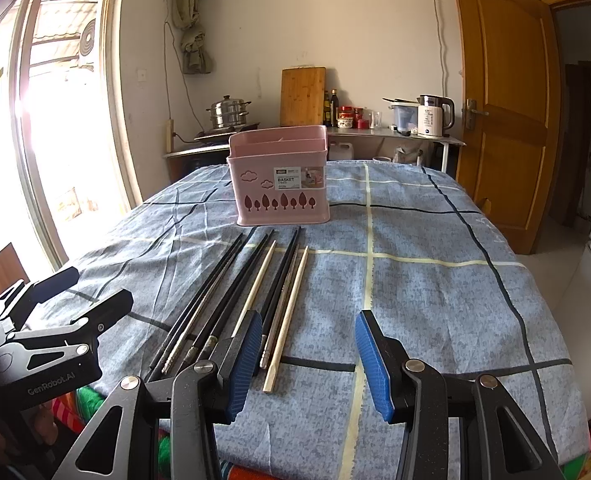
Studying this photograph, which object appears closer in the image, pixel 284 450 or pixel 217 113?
pixel 284 450

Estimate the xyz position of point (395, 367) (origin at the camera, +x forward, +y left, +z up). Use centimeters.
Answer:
(7.3, -3.3, -4.2)

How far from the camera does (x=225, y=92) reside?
1697 millimetres

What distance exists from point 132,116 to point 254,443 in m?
1.703

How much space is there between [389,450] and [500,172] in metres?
1.683

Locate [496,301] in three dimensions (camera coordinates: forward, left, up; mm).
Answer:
(204, -211, -62)

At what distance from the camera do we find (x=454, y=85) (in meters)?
1.265

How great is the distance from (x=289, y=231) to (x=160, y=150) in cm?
155.2

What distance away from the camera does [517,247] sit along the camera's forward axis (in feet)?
4.356

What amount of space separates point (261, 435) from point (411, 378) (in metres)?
0.122

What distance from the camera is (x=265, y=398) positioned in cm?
15.9

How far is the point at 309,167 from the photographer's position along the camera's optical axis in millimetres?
353

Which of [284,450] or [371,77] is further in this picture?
[371,77]

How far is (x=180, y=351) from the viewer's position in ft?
0.648

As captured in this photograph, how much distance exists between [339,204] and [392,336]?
28.6 cm

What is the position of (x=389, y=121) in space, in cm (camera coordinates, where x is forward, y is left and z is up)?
(153.3, -62.5, 81.9)

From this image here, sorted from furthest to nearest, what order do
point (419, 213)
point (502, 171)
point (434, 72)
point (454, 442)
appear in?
1. point (434, 72)
2. point (502, 171)
3. point (419, 213)
4. point (454, 442)

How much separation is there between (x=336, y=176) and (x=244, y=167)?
284 millimetres

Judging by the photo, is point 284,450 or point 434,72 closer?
point 284,450

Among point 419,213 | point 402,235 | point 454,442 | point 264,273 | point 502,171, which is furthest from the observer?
point 502,171

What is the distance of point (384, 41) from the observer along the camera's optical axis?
1.262 metres

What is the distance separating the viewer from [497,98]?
95.2 centimetres

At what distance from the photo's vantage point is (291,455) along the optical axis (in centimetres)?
11.8
